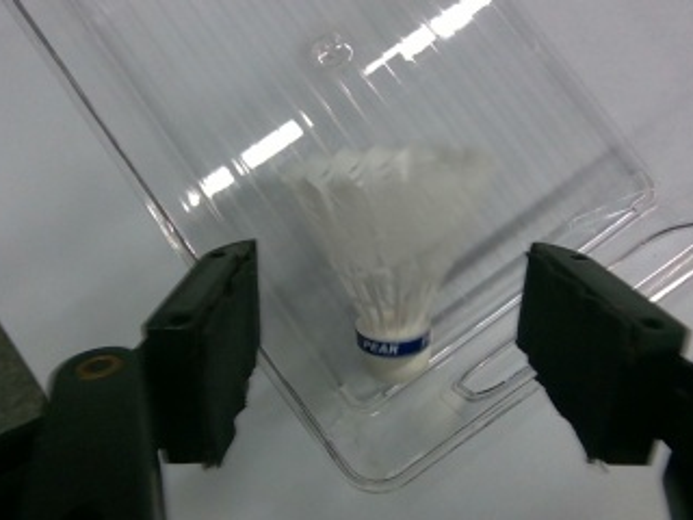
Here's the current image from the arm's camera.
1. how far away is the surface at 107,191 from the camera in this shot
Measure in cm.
18.9 cm.
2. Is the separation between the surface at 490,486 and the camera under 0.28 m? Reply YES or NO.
YES.
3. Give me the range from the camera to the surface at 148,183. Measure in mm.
189 mm.
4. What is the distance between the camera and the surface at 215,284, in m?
0.085 m.
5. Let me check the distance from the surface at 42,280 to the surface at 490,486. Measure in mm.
193 mm.
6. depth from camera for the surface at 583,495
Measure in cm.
17.9 cm.
